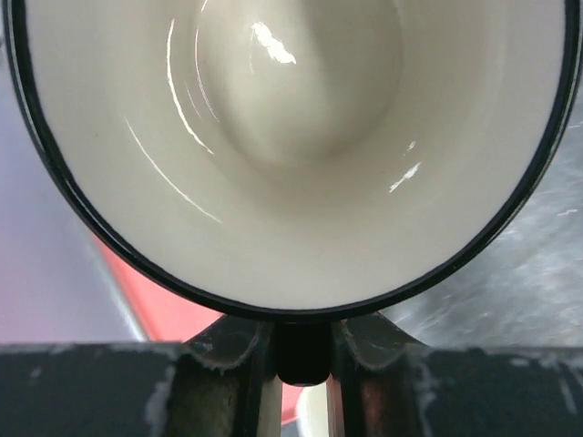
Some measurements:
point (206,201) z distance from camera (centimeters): 10
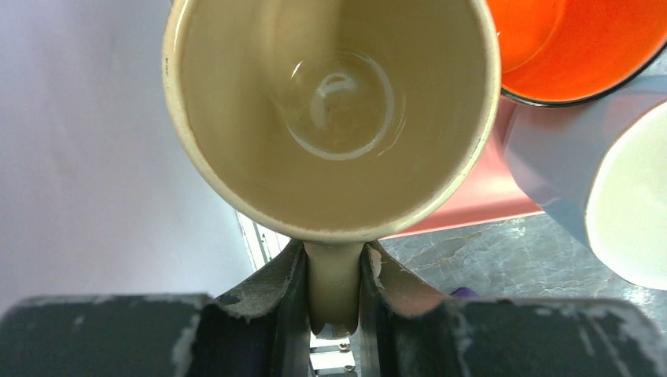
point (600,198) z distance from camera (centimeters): 13
